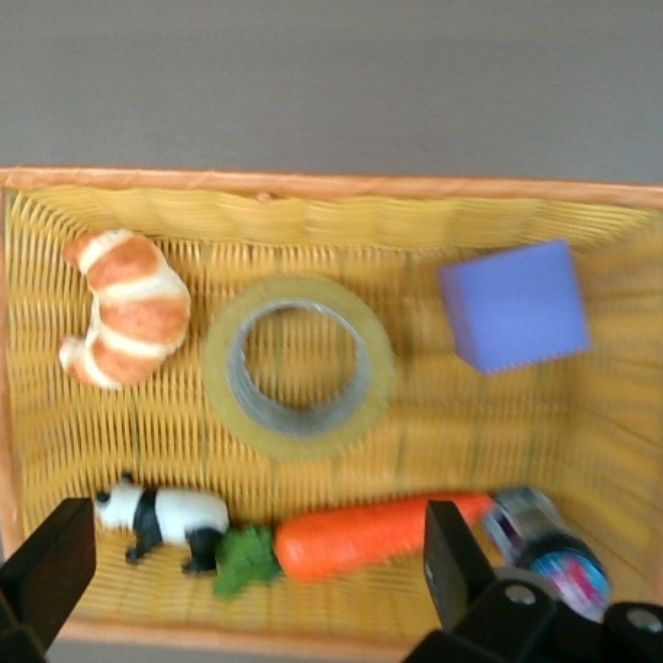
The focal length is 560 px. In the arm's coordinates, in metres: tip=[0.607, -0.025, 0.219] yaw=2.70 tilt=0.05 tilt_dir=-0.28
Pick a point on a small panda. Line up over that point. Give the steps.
Small panda: at (163, 517)
Going straight down, the gripper lands at: (297, 382)
Error right in the picture ≈ -0.087 m
Error up in the picture ≈ -0.082 m
Picture right, in the arm's axes = (cos(yaw), sin(yaw)) = (cos(2.70), sin(2.70)) = (-0.904, 0.427)
Picture up, in the arm's axes = (-sin(yaw), cos(yaw)) = (-0.427, -0.904)
Move = error right · picture right + error up · picture up = -0.087 · (-0.904, 0.427) + (-0.082) · (-0.427, -0.904) = (0.114, 0.037) m
Target = tip + move = (0.607, -0.025) + (0.114, 0.037) = (0.721, 0.012) m
Length of the move = √(0.114² + 0.037²) = 0.120 m
Already lined up (within 0.02 m)? 0.120 ≥ 0.02, so no
